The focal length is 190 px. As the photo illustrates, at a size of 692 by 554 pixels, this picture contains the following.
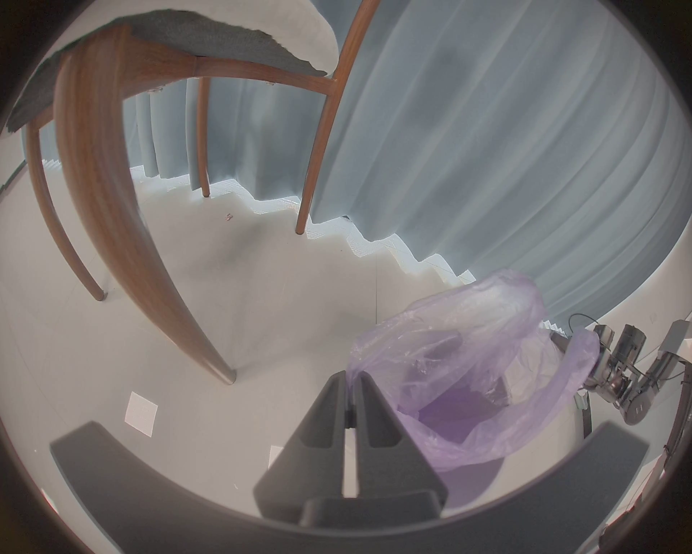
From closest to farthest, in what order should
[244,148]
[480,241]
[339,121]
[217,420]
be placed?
[217,420] < [339,121] < [244,148] < [480,241]

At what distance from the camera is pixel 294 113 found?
377 millimetres

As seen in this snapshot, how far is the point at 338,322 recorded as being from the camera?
1.436 feet

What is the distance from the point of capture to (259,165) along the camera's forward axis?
0.462 m

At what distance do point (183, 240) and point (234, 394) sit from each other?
0.401m

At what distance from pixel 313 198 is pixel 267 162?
0.618 ft

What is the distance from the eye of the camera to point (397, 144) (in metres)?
0.402

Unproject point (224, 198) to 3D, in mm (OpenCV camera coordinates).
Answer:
(-399, -261, 518)

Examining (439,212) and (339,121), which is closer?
(339,121)

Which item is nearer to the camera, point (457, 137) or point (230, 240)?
point (457, 137)

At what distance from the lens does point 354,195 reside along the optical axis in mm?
524

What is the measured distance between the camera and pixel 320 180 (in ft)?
1.432

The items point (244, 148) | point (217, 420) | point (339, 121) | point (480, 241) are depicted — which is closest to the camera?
point (217, 420)

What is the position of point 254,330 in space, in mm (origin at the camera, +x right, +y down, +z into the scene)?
(-188, 110, 353)

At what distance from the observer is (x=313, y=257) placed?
1.709 ft

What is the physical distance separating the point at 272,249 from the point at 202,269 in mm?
188

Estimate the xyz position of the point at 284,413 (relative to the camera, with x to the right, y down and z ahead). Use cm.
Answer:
(-11.4, 25.3, 28.9)

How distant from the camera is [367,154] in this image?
0.413m

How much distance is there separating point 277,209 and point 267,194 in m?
0.058

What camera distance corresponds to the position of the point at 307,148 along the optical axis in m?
0.453

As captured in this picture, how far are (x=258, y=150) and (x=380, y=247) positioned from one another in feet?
1.648

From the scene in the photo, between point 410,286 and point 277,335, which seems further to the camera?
point 410,286

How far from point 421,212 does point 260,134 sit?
53.6 cm
